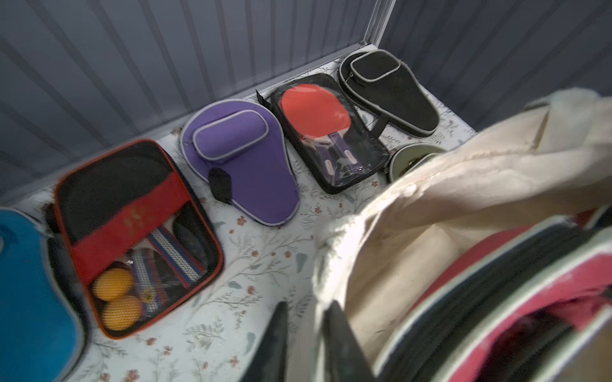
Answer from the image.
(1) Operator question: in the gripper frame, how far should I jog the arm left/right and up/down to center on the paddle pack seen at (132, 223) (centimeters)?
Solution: left 26.1 centimeters and down 9.9 centimeters
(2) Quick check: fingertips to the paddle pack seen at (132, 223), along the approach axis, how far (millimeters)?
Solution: 205 millimeters
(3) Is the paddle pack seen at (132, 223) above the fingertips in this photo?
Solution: yes
